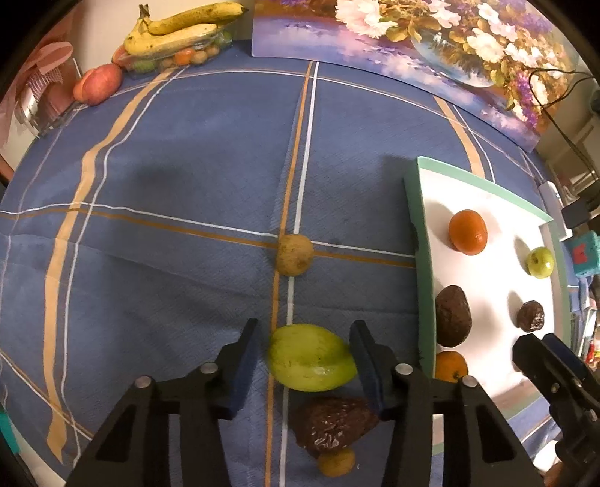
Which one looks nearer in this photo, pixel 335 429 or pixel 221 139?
pixel 335 429

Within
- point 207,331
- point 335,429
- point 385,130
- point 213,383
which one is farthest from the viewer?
point 385,130

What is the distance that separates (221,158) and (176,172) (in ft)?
0.131

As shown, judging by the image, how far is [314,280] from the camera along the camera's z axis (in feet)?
0.494

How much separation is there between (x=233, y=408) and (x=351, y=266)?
0.388 feet

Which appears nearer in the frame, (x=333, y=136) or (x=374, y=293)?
(x=374, y=293)

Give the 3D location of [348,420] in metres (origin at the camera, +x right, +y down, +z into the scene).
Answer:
(0.025, 0.087, 0.105)

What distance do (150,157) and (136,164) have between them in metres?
0.015

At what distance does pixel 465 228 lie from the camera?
0.147 meters

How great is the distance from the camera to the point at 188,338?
0.424 feet

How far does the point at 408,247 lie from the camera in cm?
16.6

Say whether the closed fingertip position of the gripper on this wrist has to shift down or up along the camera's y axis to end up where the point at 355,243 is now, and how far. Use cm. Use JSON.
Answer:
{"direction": "up", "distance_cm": 4.9}

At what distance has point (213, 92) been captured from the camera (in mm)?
194

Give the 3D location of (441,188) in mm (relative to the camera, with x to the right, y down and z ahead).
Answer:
(133, -72, 185)

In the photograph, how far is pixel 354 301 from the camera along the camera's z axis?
0.491 feet

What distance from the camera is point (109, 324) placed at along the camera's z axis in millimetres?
122

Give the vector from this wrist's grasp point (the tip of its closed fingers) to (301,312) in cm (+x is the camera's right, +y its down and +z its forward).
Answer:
(-0.1, -0.4, 1.3)

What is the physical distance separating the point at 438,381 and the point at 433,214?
150 mm

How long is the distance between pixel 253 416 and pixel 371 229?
0.507ft

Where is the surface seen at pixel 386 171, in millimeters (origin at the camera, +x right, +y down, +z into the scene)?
(74, -82, 183)

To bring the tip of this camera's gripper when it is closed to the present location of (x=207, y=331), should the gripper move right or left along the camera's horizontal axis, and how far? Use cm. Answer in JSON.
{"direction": "left", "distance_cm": 6.0}

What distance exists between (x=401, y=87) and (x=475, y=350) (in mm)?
348

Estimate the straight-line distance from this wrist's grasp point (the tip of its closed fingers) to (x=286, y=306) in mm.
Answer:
18

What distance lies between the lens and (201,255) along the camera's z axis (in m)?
0.146

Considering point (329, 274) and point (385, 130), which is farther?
point (385, 130)

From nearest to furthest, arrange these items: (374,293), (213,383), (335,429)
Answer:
(213,383), (335,429), (374,293)

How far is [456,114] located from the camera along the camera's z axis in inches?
9.64
